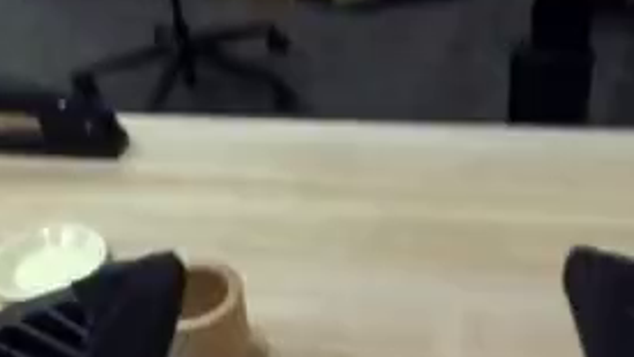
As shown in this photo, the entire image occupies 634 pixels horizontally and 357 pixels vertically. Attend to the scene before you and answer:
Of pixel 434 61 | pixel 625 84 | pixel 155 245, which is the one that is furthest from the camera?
pixel 434 61

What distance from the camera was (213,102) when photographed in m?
2.511

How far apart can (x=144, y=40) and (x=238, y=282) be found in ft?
8.634

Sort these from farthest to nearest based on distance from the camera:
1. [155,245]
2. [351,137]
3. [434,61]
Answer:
[434,61]
[351,137]
[155,245]

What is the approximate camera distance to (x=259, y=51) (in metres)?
2.841

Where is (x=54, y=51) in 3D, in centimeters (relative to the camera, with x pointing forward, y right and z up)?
(298.0, -90.0, 43.5)

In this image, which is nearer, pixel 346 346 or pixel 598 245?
pixel 346 346

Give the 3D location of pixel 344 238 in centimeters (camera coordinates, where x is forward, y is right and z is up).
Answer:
(60.0, 2.0, -4.3)

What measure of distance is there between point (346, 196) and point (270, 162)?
0.081 meters

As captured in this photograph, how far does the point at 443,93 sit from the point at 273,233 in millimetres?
1979

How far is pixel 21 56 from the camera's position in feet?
9.724

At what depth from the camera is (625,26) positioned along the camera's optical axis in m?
2.780

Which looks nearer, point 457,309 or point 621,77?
point 457,309

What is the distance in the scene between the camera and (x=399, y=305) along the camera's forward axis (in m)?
0.539

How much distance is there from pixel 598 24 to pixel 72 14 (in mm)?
1915

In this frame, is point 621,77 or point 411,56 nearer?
point 621,77

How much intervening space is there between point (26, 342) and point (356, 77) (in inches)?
99.03

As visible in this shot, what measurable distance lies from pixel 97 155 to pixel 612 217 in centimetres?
40.9

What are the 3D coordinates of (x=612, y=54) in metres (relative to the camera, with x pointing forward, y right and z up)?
(2.632, 0.934, 0.395)

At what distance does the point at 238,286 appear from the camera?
48.1cm

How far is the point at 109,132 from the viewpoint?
70.5 centimetres

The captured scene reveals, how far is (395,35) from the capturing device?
288.5 centimetres

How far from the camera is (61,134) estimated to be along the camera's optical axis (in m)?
0.700
